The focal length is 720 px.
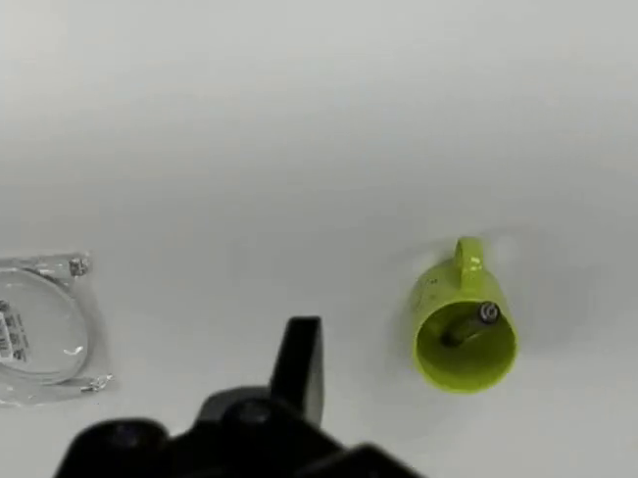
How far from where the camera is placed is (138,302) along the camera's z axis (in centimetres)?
69.1

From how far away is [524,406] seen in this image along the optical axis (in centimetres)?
68.4

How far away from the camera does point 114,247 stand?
67.6 centimetres

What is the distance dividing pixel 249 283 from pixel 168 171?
123 mm

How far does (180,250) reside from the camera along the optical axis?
0.670 metres

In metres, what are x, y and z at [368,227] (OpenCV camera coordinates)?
(0.045, -0.010, 0.642)

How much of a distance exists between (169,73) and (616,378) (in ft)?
1.618

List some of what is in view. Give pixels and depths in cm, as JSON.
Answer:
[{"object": "handle", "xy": [471, 261], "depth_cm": 57.2}, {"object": "cup", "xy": [474, 364], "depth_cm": 61.1}, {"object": "pen", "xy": [487, 313], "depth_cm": 53.7}]

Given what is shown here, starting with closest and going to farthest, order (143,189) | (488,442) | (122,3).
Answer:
(122,3)
(143,189)
(488,442)

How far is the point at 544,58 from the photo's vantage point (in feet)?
1.900

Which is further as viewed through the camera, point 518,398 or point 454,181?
point 518,398

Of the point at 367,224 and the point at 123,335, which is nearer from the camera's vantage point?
the point at 367,224

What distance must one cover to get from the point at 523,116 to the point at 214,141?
0.265 meters

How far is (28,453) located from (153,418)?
5.53 inches

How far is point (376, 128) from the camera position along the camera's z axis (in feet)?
2.013

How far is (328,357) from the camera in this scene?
0.688 metres

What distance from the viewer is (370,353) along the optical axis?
2.238 ft

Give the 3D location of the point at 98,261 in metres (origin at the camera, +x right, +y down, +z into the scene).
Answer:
(-0.201, 0.021, 0.683)
